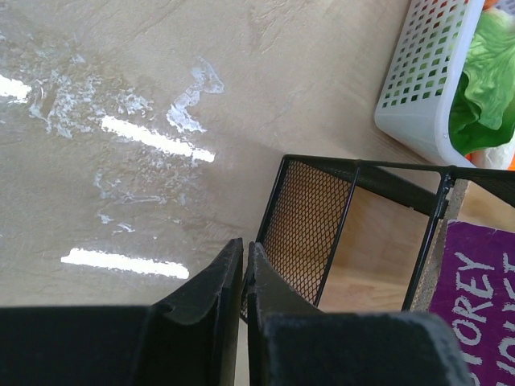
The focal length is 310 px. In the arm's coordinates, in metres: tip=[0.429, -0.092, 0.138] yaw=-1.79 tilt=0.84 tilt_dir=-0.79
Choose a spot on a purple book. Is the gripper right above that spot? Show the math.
Purple book: pixel (475, 293)
Going straight down, the gripper lands at: (171, 203)
Error right in the image ≈ 0.100 m
Error up in the image ≈ -0.025 m
Image right, in the arm's axes = (cos(yaw), sin(yaw)) = (cos(-1.79), sin(-1.79)) = (-0.217, -0.976)
Image up, in the arm's axes = (-sin(yaw), cos(yaw)) = (0.976, -0.217)
Move = error right × image right + error up × image up = 0.100 × (-0.217, -0.976) + (-0.025) × (0.976, -0.217) = (-0.046, -0.092) m
New position = tip + move = (0.429, -0.092) + (-0.046, -0.092) = (0.383, -0.184) m
Length of the move = √((-0.046)² + (-0.092)²) = 0.103 m
Lined up (within 0.02 m)? 0.103 ≥ 0.02, so no
